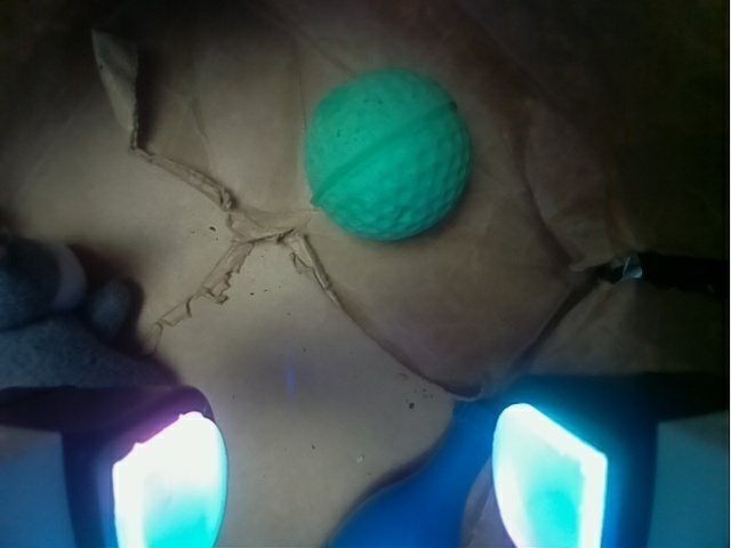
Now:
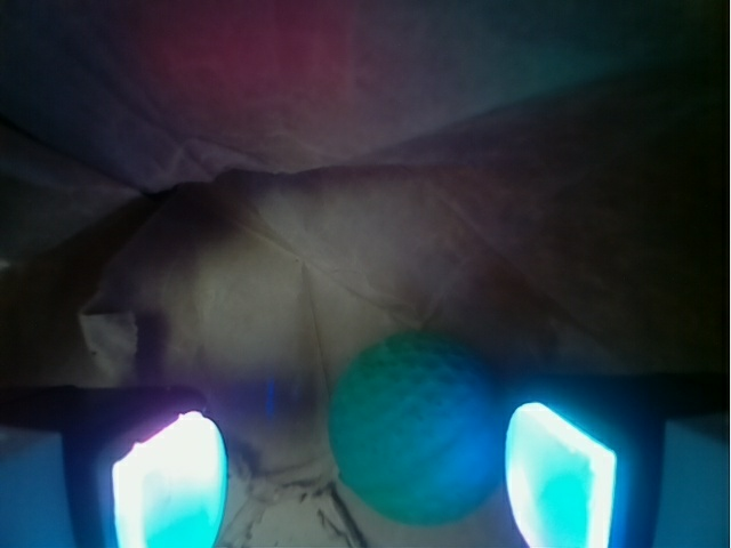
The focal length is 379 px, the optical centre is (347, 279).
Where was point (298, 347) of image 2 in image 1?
[279, 113]
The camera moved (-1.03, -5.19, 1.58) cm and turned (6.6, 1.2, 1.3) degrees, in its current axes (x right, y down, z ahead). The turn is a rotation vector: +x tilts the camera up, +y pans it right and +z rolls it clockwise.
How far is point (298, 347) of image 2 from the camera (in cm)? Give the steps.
Same point in image 1: (279, 113)
Lens distortion: small
Corrected for the turn = (279, 113) rotated by (-6.6, -1.2, -1.3) degrees = (271, 164)
Parallax in y = 164 − 347 = -183 px
Pixels from centre = 164 − 279 = -115 px
Depth = (focal length × move down − pixels from centre × move ahead) ÷ parallax = (379 × (-5.19) − (-115) × 1.58) ÷ (-183) = (-1967.01 − (-181.7)) ÷ (-183) = -1785.31 ÷ (-183) = 9.8 cm
